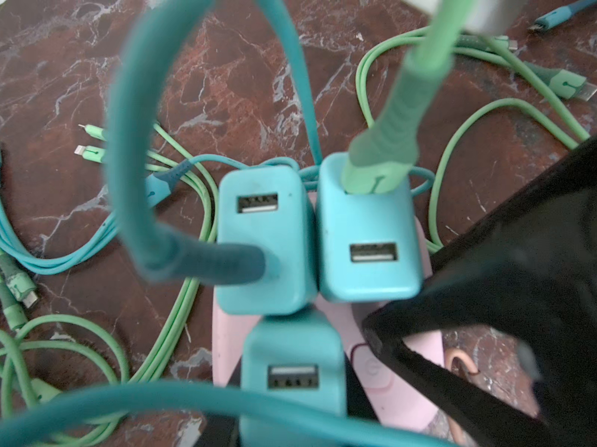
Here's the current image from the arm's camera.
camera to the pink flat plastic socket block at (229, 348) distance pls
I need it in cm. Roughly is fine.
About 11cm.
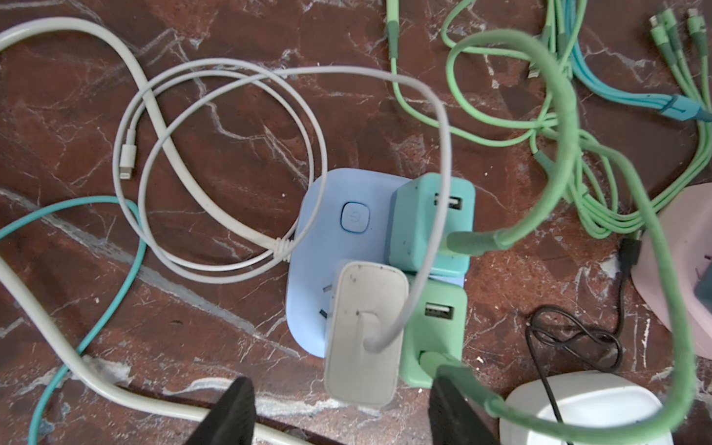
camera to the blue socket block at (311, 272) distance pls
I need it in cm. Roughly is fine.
About 18cm.
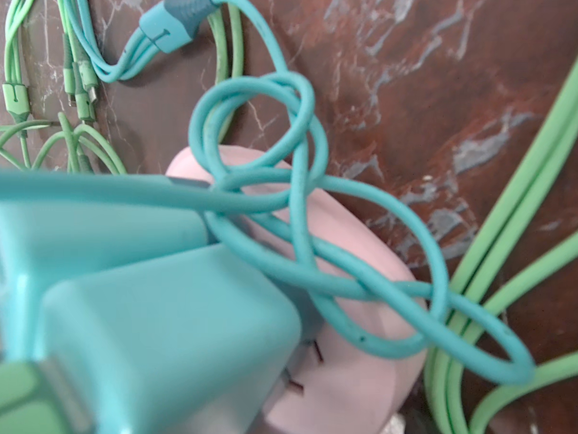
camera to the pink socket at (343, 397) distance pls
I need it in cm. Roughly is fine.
About 8cm.
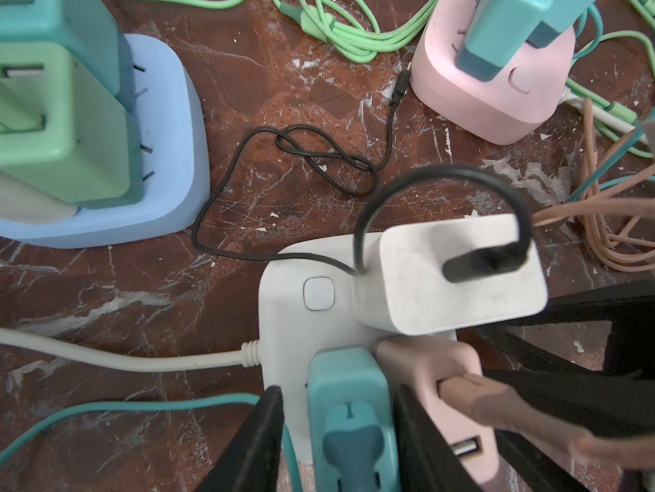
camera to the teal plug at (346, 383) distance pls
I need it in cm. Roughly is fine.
About 8cm.
